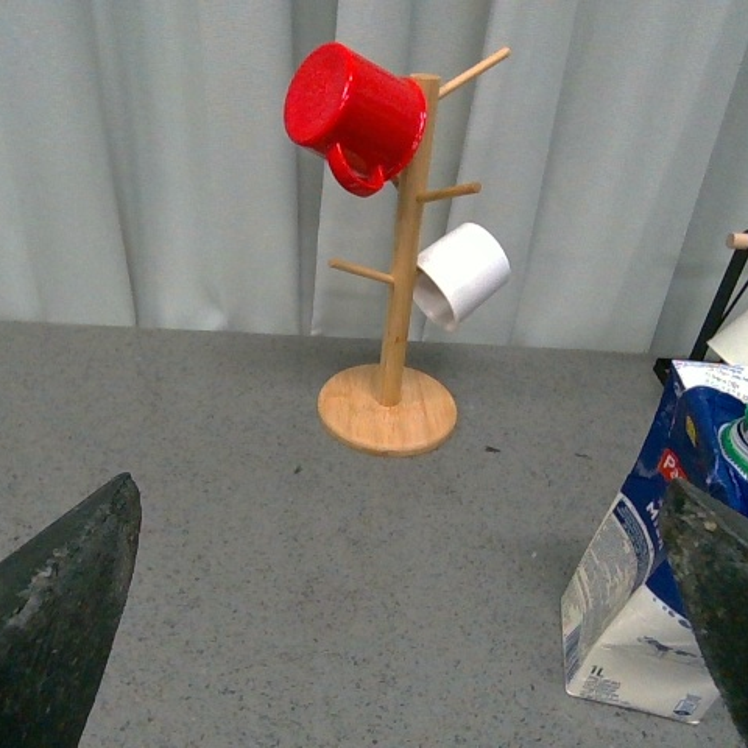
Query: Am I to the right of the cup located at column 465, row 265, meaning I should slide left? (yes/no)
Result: No
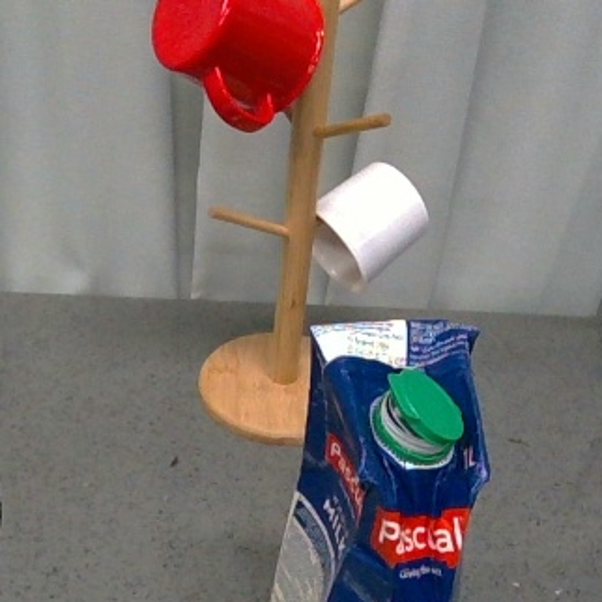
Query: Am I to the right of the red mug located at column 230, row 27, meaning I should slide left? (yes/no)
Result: Yes
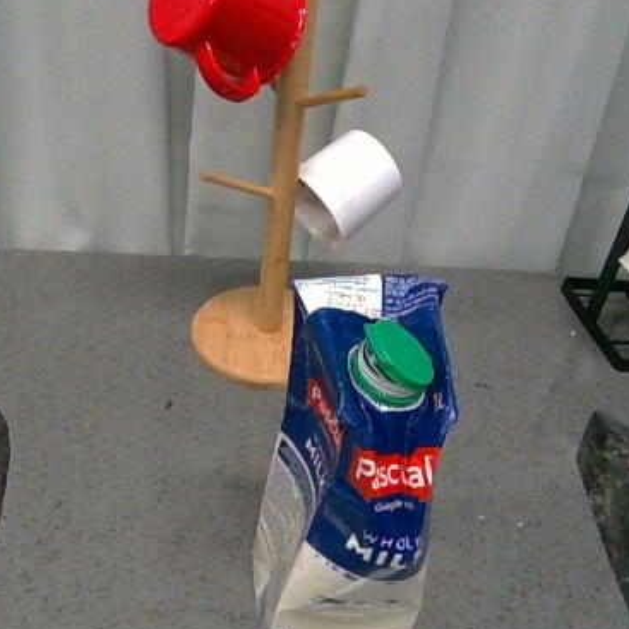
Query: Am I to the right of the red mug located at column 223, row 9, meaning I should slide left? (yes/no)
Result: Yes
